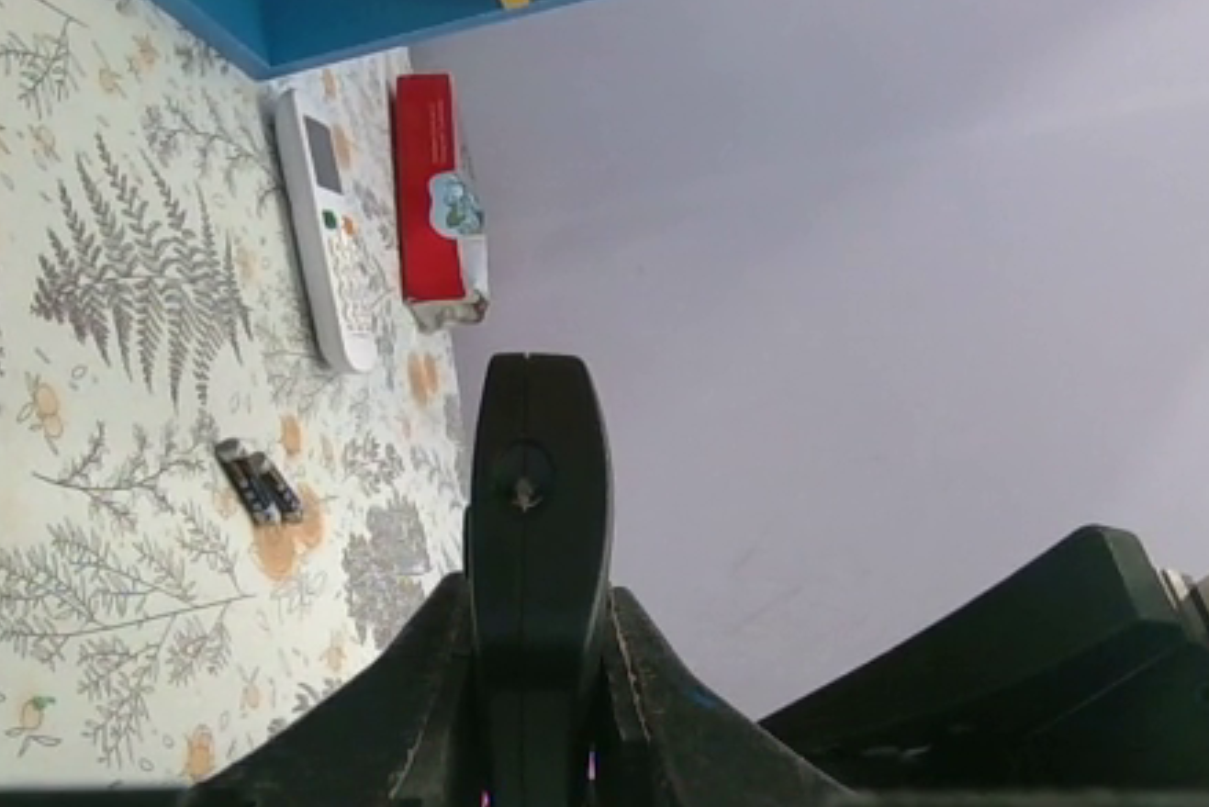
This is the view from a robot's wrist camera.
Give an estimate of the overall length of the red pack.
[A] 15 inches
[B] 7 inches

[B] 7 inches

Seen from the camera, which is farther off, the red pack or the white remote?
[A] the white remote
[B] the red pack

[B] the red pack

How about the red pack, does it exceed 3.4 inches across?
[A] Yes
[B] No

[B] No

